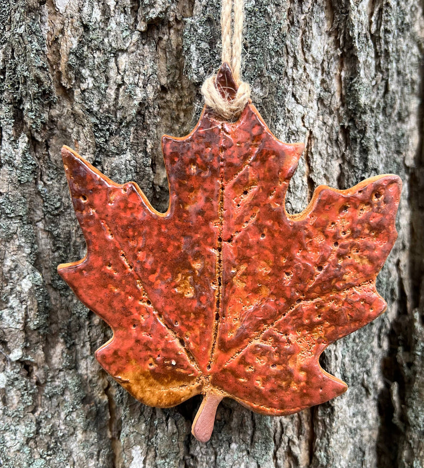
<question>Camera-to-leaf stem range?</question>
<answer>~6.1 inches</answer>
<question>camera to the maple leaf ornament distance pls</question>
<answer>~6.1 inches</answer>
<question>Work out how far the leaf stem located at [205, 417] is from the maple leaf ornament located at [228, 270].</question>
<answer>~1.8 inches</answer>
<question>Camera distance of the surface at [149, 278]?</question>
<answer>~6.0 inches</answer>
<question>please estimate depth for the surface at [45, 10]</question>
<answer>~6.5 inches</answer>
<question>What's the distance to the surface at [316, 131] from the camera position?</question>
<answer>~7.1 inches</answer>
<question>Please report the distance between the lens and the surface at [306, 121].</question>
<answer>~7.1 inches</answer>
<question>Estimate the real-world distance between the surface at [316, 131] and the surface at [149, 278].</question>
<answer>~3.1 inches</answer>
